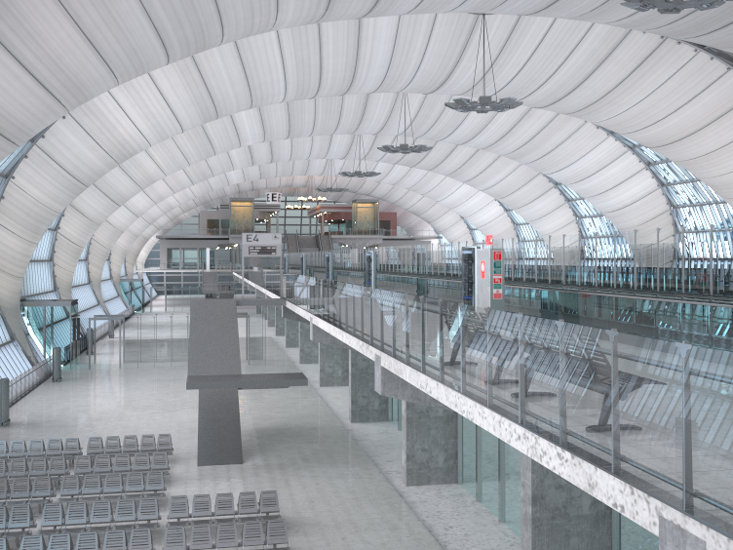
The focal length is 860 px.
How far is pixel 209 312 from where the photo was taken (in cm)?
3177

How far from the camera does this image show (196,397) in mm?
41362

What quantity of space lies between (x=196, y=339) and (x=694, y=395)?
1011 inches

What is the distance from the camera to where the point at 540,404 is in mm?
7702

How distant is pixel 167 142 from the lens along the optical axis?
2474 inches

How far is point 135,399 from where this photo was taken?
4090 centimetres

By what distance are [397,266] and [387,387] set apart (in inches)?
1089

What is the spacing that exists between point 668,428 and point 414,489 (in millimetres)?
20245

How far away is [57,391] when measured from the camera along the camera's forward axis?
43463 millimetres

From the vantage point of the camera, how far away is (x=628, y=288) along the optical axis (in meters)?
19.1

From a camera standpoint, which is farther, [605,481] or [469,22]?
[469,22]

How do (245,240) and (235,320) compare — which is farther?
(245,240)

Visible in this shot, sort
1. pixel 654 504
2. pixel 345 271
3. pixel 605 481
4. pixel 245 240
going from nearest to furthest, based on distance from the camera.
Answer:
1. pixel 654 504
2. pixel 605 481
3. pixel 245 240
4. pixel 345 271

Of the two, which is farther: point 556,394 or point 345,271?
point 345,271

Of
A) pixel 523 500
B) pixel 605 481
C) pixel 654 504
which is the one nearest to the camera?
pixel 654 504

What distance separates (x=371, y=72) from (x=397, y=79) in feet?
6.97

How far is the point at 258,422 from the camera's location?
115ft

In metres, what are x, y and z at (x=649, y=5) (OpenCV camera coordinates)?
(8.58, -8.16, 25.73)

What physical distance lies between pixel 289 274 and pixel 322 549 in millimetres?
13707

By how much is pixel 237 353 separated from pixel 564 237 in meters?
12.0

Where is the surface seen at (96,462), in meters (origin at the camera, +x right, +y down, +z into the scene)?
(-7.81, 5.42, 25.39)

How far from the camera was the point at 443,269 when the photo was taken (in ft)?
113

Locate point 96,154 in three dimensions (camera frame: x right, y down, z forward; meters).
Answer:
(-14.37, -6.41, 46.27)
